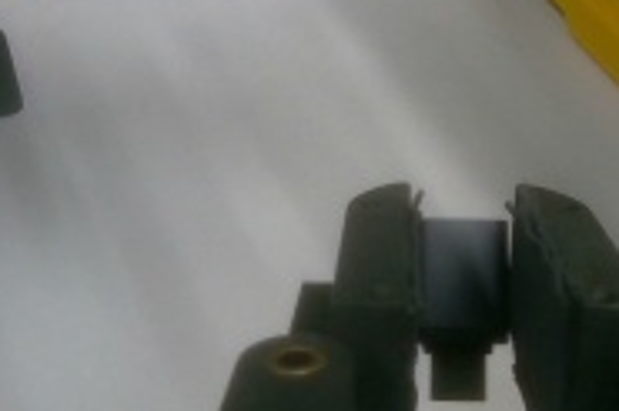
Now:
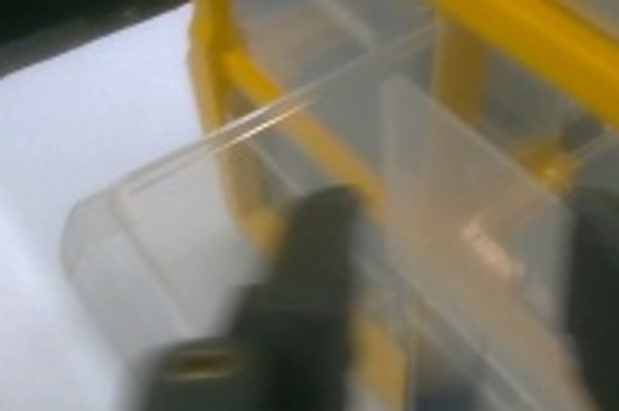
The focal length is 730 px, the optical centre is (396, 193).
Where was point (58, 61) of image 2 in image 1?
out of view
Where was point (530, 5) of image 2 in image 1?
out of view
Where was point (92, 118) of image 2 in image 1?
out of view
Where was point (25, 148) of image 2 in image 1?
out of view
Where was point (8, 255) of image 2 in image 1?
out of view
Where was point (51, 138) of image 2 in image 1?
out of view
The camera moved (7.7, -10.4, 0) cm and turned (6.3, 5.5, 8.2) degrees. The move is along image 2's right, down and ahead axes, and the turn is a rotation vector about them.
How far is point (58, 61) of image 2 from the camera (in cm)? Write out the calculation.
In image 1: out of view, so can't triangulate
Depth by eye ≈ 47.1 cm
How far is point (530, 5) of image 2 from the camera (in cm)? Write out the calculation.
In image 1: out of view, so can't triangulate
Depth by eye ≈ 15.2 cm
